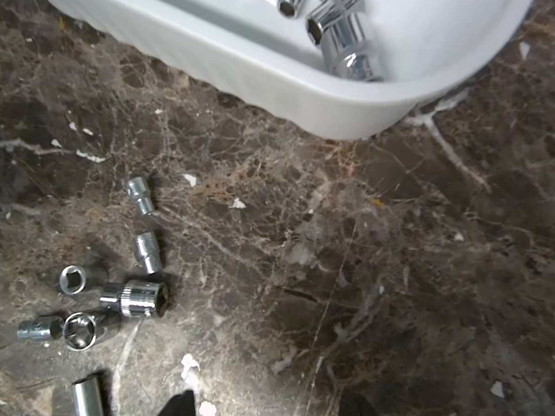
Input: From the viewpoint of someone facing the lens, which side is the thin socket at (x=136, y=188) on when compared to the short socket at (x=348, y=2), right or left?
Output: Right
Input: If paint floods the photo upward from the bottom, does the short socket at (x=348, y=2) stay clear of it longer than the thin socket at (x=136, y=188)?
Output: Yes
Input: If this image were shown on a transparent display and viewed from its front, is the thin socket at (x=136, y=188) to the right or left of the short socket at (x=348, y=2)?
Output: Left
